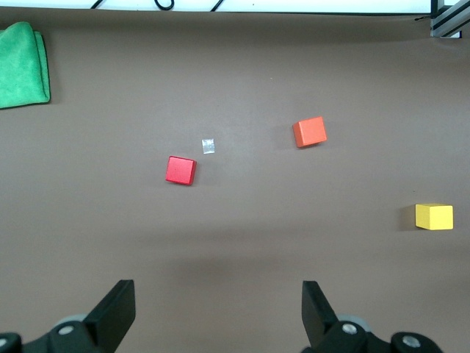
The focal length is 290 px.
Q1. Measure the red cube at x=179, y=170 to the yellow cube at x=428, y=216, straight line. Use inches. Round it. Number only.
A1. 21

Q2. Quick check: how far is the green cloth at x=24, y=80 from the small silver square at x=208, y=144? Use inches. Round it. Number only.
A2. 15

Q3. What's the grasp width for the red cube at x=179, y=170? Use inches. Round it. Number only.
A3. 2

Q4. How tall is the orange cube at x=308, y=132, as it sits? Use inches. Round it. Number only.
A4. 2

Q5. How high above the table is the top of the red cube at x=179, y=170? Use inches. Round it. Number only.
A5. 2

